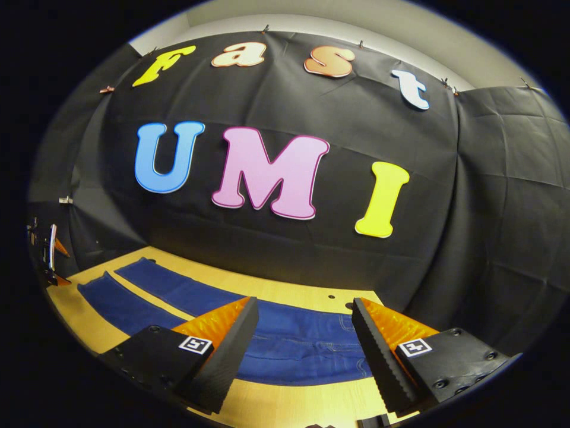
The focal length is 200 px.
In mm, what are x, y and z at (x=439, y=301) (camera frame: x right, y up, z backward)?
(688, -450, -557)

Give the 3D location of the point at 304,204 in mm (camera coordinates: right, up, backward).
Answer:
(63, 35, -597)

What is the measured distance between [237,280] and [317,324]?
0.331 metres

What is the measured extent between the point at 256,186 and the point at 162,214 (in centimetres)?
38.4

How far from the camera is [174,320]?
0.367 m

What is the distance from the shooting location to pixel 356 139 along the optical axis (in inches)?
22.28

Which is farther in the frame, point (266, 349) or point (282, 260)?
point (282, 260)

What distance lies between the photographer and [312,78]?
0.543m

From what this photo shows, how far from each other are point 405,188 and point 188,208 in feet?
2.574

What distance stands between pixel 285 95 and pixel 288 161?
29.3cm

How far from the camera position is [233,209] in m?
0.607

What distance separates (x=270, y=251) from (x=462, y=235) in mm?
814

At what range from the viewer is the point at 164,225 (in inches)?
24.50

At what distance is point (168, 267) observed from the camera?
59.3cm

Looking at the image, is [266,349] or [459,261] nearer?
[266,349]

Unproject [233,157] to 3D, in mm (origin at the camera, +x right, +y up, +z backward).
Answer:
(-168, 205, -572)

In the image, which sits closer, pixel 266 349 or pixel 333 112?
pixel 266 349

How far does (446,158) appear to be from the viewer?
1.878 ft

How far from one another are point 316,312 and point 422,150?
2.597 feet

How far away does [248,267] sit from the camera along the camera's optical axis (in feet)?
2.191

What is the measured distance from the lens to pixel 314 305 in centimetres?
57.5
